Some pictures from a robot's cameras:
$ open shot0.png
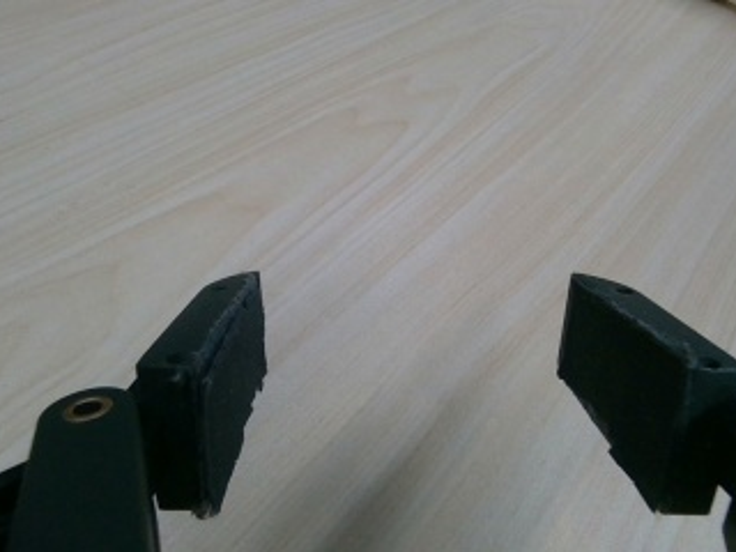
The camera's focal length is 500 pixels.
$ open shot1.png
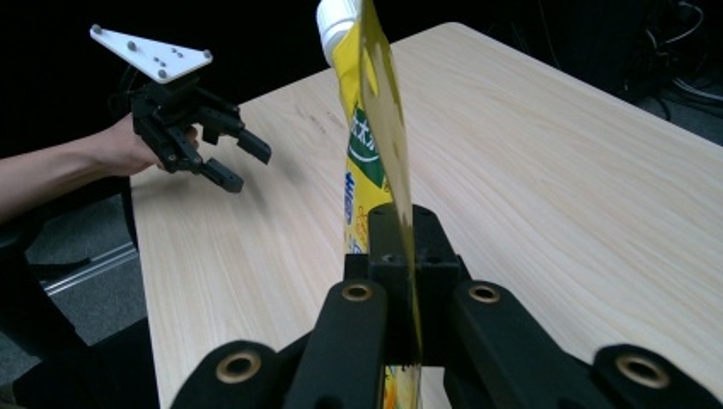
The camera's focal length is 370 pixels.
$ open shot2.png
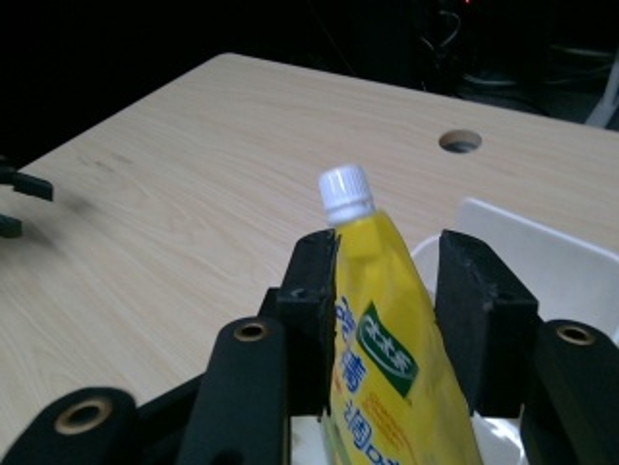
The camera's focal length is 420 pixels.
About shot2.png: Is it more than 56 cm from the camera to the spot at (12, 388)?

no

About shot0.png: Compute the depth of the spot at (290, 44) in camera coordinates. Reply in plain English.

The depth of the spot at (290, 44) is 25.2 cm.

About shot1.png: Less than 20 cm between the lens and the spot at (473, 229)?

no

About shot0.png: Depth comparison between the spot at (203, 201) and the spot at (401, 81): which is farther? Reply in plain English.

In terms of distance to the camera, between the spot at (203, 201) and the spot at (401, 81) the larger belongs to the spot at (401, 81).

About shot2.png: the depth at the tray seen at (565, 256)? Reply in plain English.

Along the camera's viewing axis, the tray seen at (565, 256) is 24.9 cm out.

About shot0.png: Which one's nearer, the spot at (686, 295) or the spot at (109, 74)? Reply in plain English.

Between the spot at (109, 74) and the spot at (686, 295), the nearer to the camera turns out to be the spot at (686, 295).

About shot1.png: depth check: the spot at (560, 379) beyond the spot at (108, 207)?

no

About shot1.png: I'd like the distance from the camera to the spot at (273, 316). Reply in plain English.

The depth of the spot at (273, 316) is 34.2 cm.

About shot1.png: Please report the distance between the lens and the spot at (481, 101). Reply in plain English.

The camera sees the spot at (481, 101) at a depth of 50.6 cm.

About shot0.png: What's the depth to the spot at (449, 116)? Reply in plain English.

Relative to the camera, the spot at (449, 116) sits at a depth of 23.2 cm.

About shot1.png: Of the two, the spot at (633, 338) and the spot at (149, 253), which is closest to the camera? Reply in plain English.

Comparing the spot at (633, 338) and the spot at (149, 253), the smaller distance from the camera belongs to the spot at (633, 338).

